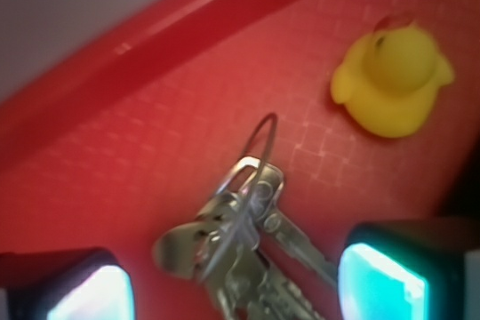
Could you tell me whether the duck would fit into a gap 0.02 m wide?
No.
